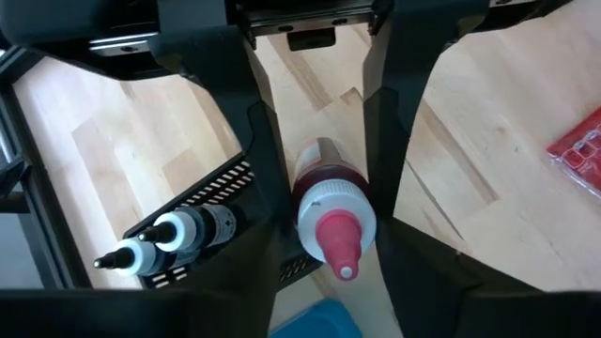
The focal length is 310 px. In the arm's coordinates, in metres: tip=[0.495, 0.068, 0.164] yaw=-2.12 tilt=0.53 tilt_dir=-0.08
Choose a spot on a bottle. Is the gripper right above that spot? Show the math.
Bottle: pixel (336, 215)
Where the gripper would land: (331, 225)
Offset right in the picture ≈ 0.004 m
Offset up in the picture ≈ 0.003 m
Picture right, in the arm's axes = (cos(yaw), sin(yaw)) = (cos(-2.12), sin(-2.12)) = (-0.522, -0.853)
Picture up, in the arm's axes = (-sin(yaw), cos(yaw)) = (0.853, -0.522)
Move = offset right × picture right + offset up × picture up = 0.004 × (-0.522, -0.853) + 0.003 × (0.853, -0.522) = (0.000, -0.005) m
Goal = tip + move = (0.495, 0.068) + (0.000, -0.005) = (0.495, 0.063) m
Length of the move = √(0.000² + (-0.005)²) = 0.005 m
Lined up (within 0.02 m)? 0.005 < 0.02, so yes
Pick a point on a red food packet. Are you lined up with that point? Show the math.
Red food packet: pixel (575, 151)
Where the gripper would land: (331, 225)
Offset right in the picture ≈ 0.161 m
Offset up in the picture ≈ 0.049 m
Picture right, in the arm's axes = (cos(yaw), sin(yaw)) = (cos(-2.12), sin(-2.12)) = (-0.522, -0.853)
Picture up, in the arm's axes = (-sin(yaw), cos(yaw)) = (0.853, -0.522)
Move = offset right × picture right + offset up × picture up = 0.161 × (-0.522, -0.853) + 0.049 × (0.853, -0.522) = (-0.042, -0.163) m
Goal = tip + move = (0.495, 0.068) + (-0.042, -0.163) = (0.453, -0.095) m
Length of the move = √((-0.042)² + (-0.163)²) = 0.168 m
Lined up (within 0.02 m)? 0.168 ≥ 0.02, so no
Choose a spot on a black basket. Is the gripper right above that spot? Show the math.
Black basket: pixel (226, 188)
Where the gripper would land: (331, 225)
Offset right in the picture ≈ -0.126 m
Offset up in the picture ≈ 0.026 m
Picture right, in the arm's axes = (cos(yaw), sin(yaw)) = (cos(-2.12), sin(-2.12)) = (-0.522, -0.853)
Picture up, in the arm's axes = (-sin(yaw), cos(yaw)) = (0.853, -0.522)
Move = offset right × picture right + offset up × picture up = -0.126 × (-0.522, -0.853) + 0.026 × (0.853, -0.522) = (0.088, 0.094) m
Goal = tip + move = (0.495, 0.068) + (0.088, 0.094) = (0.583, 0.162) m
Length of the move = √(0.088² + 0.094²) = 0.129 m
Lined up (within 0.02 m)? 0.129 ≥ 0.02, so no
